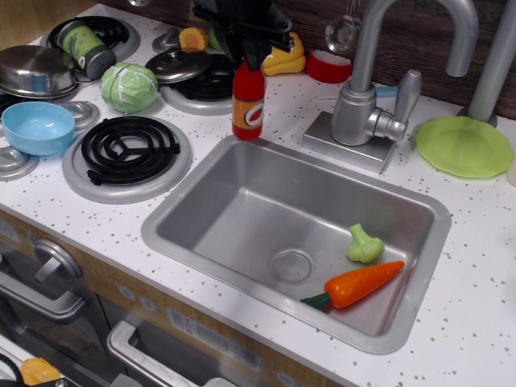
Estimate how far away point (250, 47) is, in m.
0.435
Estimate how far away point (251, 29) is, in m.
0.434
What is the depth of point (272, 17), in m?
0.413
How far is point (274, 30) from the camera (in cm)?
40.8
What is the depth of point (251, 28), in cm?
43.4
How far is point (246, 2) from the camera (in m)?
0.397
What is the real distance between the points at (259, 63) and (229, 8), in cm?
6.5
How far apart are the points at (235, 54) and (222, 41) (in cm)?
2.7
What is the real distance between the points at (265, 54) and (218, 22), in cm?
5.7
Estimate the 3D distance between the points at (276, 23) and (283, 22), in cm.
0.6
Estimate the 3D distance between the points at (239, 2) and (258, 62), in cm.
7.1
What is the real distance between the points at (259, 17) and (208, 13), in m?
0.059
